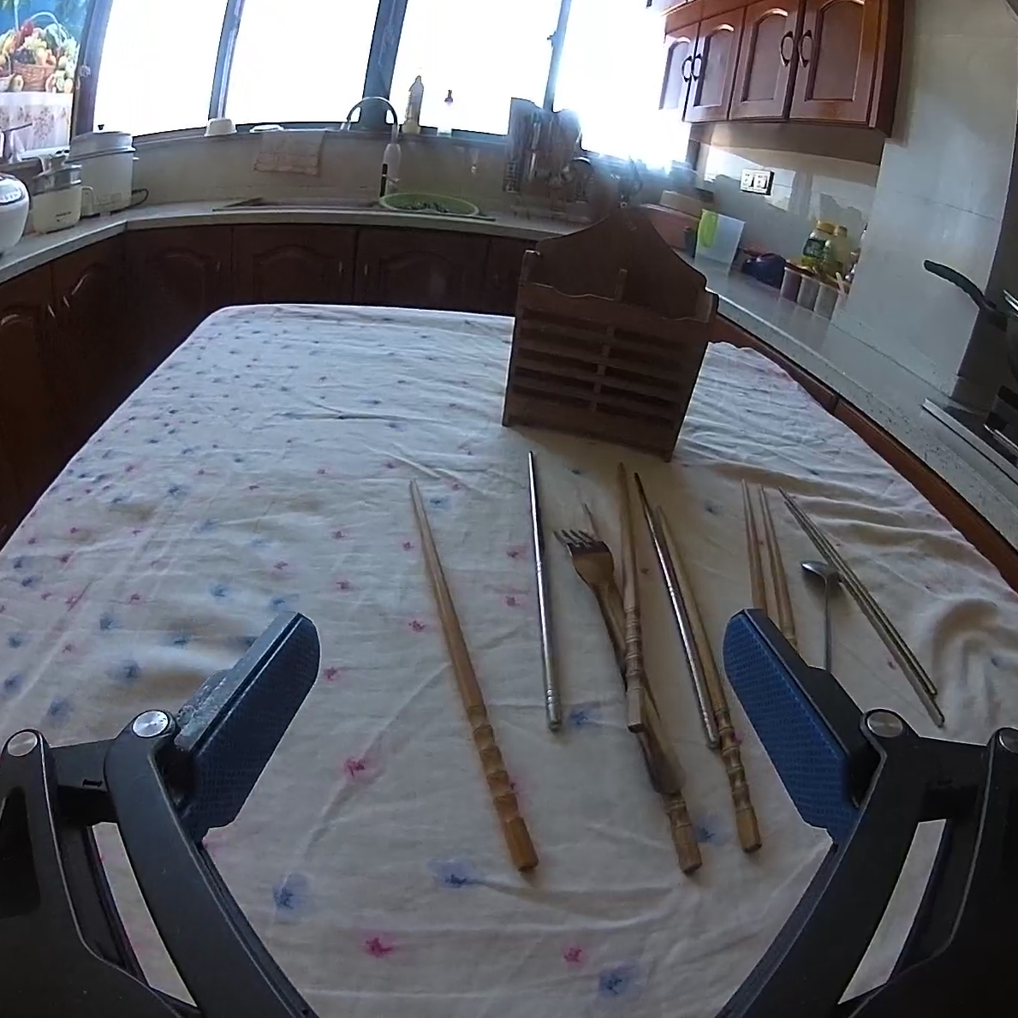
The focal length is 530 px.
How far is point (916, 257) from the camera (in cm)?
72.5
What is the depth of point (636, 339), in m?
0.373
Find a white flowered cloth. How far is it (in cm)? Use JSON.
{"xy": [244, 490], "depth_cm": 29.1}
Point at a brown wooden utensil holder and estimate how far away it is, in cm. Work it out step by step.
Pixel: (616, 316)
Endpoints: (517, 305), (706, 346)
Size in pixels = sqrt((706 - 517)**2 + (346 - 305)**2) = 193 px
Physical size ~ 14.3 cm
Depth = focal length * physical size / size in pixels = 530 * 14.3 / 193 = 39.3 cm
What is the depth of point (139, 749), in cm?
5.6
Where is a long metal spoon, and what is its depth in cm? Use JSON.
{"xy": [820, 571], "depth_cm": 30.4}
